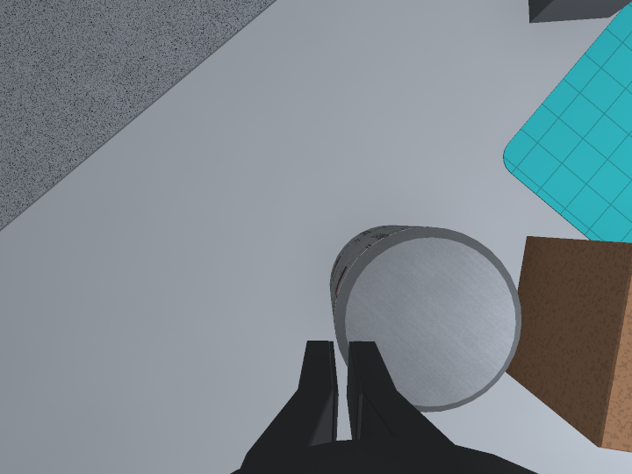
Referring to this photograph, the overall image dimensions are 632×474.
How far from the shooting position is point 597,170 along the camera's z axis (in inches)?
11.11

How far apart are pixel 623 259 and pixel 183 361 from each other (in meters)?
0.24

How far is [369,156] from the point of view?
28.5 cm

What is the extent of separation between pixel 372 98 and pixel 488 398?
0.662 ft

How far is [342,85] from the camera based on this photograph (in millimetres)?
284

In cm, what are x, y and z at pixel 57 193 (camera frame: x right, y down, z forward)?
(-16.3, -2.7, 28.8)

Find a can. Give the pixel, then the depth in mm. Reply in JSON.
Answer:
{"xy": [427, 311], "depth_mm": 177}

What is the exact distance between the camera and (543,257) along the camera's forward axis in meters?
0.26

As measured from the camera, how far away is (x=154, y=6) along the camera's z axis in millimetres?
1077

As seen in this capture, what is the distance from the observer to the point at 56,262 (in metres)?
0.29

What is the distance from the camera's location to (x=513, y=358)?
27.5 cm

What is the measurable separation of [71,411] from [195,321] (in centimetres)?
9.9

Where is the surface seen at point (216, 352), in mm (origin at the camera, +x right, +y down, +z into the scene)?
(-63, 73, 290)

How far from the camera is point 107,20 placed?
1.08m

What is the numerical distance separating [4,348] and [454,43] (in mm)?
342
